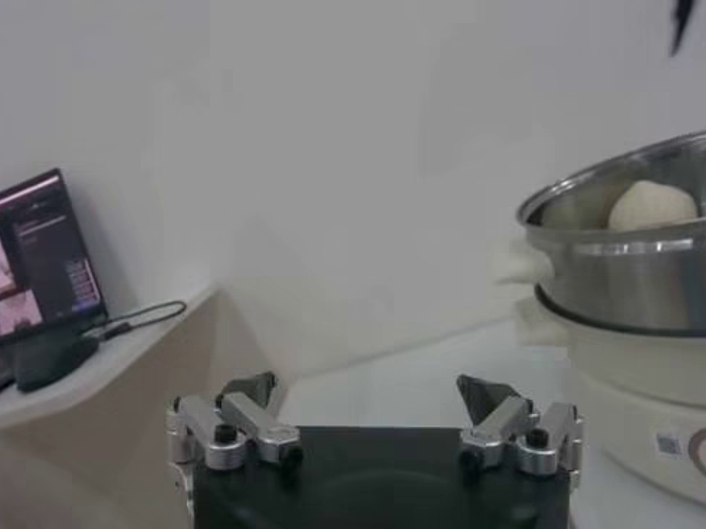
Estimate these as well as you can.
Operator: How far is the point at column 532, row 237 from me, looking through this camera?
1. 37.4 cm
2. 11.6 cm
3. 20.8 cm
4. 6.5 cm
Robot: 1
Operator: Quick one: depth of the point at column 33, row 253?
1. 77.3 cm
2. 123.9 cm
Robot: 1
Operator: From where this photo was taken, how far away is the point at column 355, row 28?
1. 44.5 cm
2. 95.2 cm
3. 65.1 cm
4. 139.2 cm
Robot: 3
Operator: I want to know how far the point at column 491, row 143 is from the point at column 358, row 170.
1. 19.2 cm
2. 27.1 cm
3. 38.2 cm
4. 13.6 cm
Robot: 1
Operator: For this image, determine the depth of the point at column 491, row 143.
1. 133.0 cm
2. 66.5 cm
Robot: 2
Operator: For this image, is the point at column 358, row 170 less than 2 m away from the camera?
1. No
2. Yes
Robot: 2
